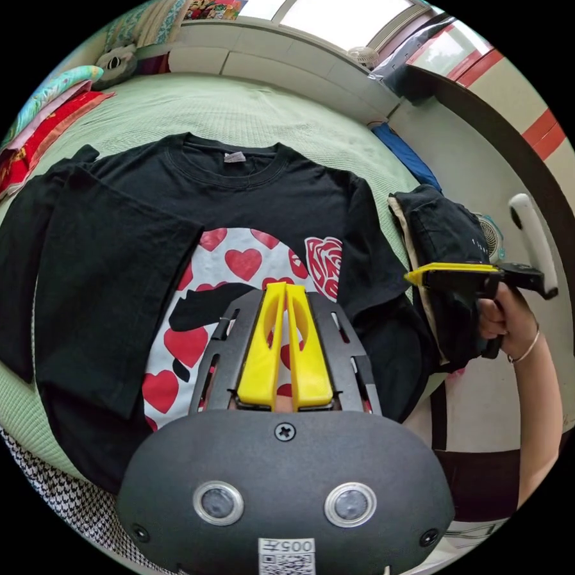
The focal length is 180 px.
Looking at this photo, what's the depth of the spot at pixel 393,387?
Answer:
0.185 metres.
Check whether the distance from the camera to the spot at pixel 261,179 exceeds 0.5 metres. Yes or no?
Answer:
No.
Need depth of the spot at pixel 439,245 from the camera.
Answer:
0.240 metres.
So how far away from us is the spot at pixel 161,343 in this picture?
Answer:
0.129 metres.
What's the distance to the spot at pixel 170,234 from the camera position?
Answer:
0.155 metres.
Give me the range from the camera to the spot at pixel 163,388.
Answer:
0.116 metres.
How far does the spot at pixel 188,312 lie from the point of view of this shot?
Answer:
0.149 metres.
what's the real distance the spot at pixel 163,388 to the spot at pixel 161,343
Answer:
0.040 metres.
